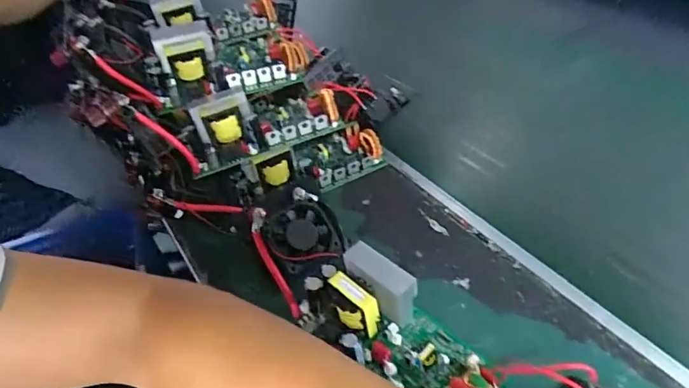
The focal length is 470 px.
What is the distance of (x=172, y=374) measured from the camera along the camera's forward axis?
0.294 m

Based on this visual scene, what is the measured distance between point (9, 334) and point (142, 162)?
0.347 meters

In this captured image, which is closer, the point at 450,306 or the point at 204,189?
the point at 450,306

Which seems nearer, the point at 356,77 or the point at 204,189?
the point at 204,189

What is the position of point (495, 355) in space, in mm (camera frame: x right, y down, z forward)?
(131, 140, 406)

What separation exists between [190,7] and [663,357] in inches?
28.42

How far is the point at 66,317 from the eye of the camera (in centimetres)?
27.9

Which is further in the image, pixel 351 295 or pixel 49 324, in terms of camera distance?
pixel 351 295

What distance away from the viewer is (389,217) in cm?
54.5

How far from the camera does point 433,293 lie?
457mm

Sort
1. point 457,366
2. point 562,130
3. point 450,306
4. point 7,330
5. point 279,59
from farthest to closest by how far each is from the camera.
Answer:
1. point 562,130
2. point 279,59
3. point 450,306
4. point 457,366
5. point 7,330

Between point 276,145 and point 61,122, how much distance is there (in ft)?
2.967

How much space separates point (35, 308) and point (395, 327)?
277 millimetres

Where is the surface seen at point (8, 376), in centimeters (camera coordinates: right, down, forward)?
(-19.5, 10.5, 27.1)

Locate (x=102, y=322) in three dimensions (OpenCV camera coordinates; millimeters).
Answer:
(-148, 79, 287)

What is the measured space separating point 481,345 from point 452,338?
0.084ft

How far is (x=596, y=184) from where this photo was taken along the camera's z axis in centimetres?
106.2

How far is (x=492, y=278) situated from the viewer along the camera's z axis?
460 millimetres

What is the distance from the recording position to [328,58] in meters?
0.675

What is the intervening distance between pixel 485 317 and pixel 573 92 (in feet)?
2.490

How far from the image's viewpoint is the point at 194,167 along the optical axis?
0.544 metres

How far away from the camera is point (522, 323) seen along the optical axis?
1.383ft

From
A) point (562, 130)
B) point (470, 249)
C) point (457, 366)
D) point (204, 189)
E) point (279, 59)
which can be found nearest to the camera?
point (457, 366)
